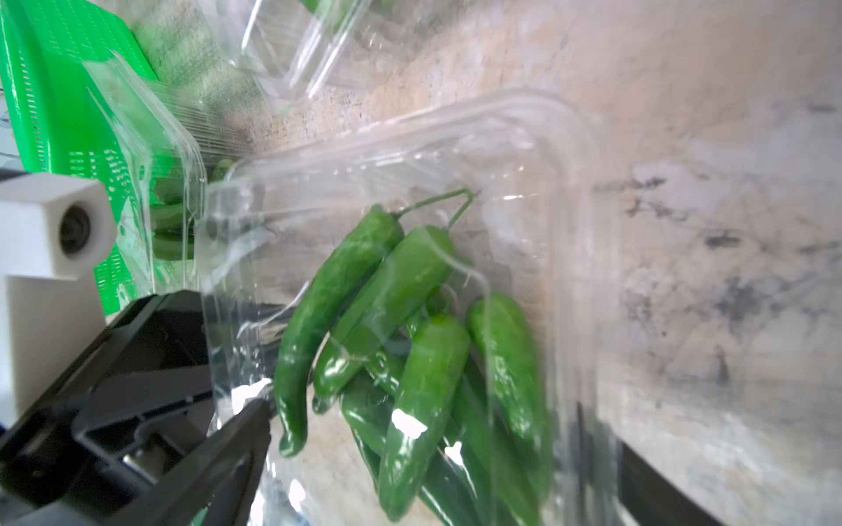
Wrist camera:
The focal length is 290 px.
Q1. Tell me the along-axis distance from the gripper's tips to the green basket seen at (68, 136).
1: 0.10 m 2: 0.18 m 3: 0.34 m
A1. 2: 0.18 m

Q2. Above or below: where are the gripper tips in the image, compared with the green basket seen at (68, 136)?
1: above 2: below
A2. 2: below

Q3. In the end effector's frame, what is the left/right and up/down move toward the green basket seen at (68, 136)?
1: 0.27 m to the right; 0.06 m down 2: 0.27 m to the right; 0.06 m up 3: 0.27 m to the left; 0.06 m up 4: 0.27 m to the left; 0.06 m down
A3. 3: 0.27 m to the left; 0.06 m up

